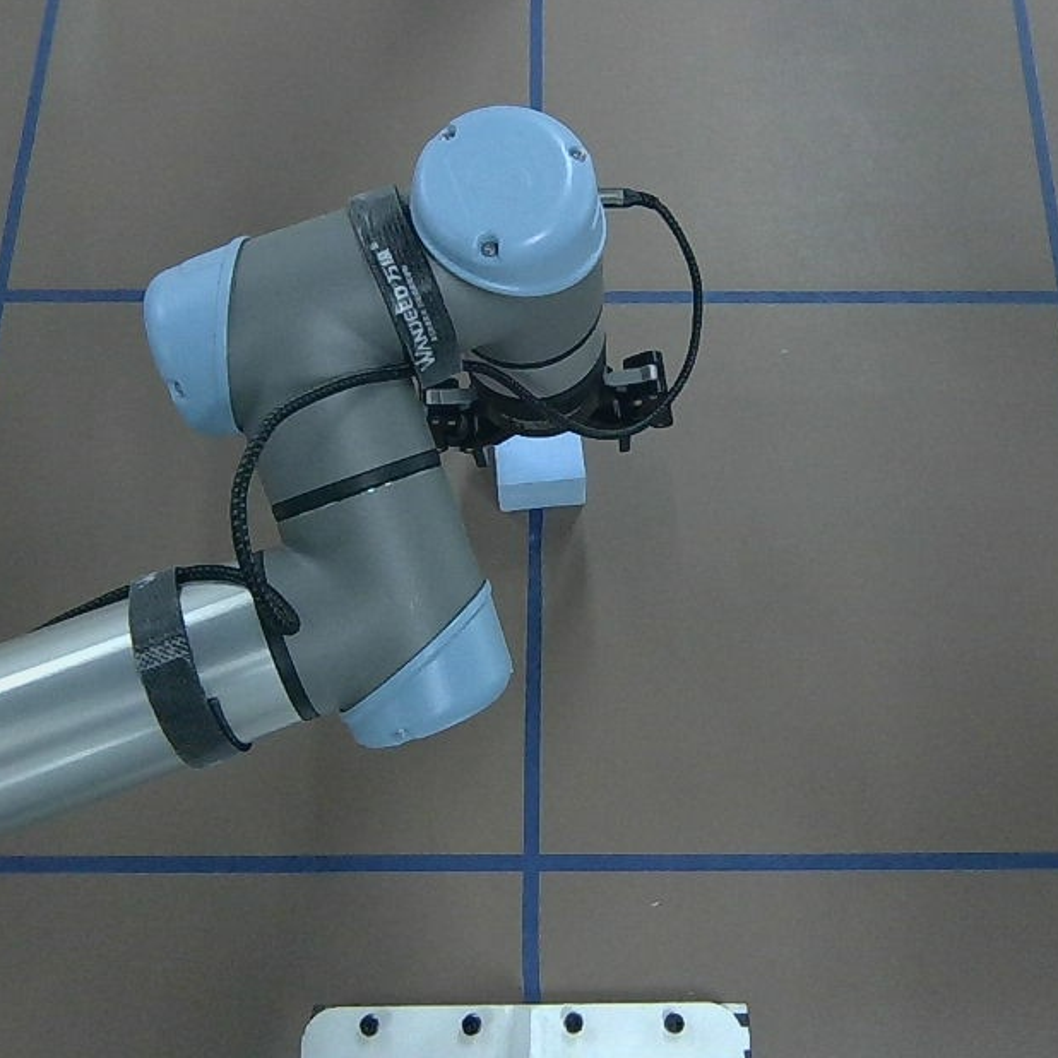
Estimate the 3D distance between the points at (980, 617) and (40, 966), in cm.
64.2
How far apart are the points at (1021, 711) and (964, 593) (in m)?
0.09
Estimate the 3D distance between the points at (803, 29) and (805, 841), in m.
0.64
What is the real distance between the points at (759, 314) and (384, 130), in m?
0.33
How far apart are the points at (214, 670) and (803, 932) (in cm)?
44.9
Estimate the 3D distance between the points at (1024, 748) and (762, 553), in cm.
21.1
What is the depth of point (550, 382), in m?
0.59
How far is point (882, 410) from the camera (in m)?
0.87
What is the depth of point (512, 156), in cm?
47.5
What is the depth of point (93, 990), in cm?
72.8
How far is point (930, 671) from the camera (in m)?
0.80
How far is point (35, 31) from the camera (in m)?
0.98
